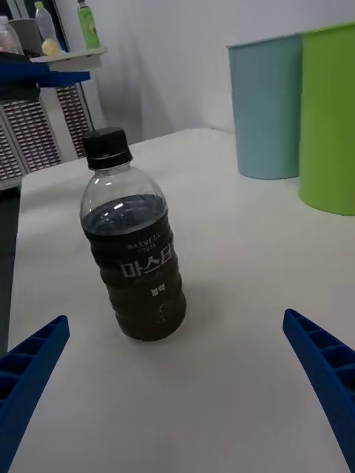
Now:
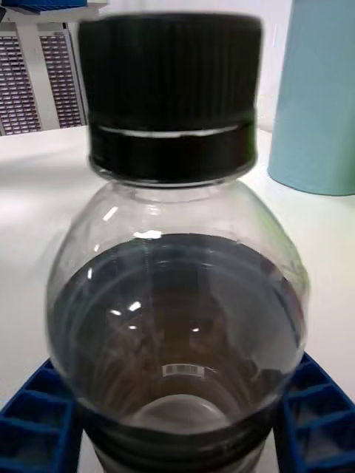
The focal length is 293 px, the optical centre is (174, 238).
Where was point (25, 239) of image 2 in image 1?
[66, 234]
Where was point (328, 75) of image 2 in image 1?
[257, 96]
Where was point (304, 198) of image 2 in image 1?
[260, 183]
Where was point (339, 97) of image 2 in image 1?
[267, 110]
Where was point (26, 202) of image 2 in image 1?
[63, 212]
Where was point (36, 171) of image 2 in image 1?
[66, 192]
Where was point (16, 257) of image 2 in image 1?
[62, 244]
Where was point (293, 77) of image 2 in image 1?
[237, 100]
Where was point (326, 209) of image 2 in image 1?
[275, 189]
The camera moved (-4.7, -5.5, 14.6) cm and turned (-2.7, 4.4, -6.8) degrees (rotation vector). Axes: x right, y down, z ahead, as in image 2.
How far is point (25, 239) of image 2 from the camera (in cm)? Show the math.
In image 1: (66, 234)
Lens distortion: small
Without the rotation = (66, 234) rotated by (2.7, -4.4, 6.8) degrees = (41, 205)
Shift in y = 205 - 239 = -34 px
Pixels from centre = 205 - 238 = -33 px
Depth = (focal length · move down - pixels from centre · move ahead) / shift = (293 · (-5.5) - (-33) · 14.6) / (-34) = (-1611.5 - (-481.8)) / (-34) = -1129.7 / (-34) = 33.2 cm
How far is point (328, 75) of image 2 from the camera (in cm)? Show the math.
In image 1: (257, 96)
Lens distortion: small
Without the rotation = (257, 96) rotated by (2.7, -4.4, 6.8) degrees = (252, 91)
Shift in x = 252 - 328 = -76 px
Pixels from centre = 252 - 174 = 78 px
Depth = (focal length · move right - pixels from centre · move ahead) / shift = (293 · (-4.7) - 78 · 14.6) / (-76) = (-1377.1 - 1138.8) / (-76) = -2515.9 / (-76) = 33.1 cm
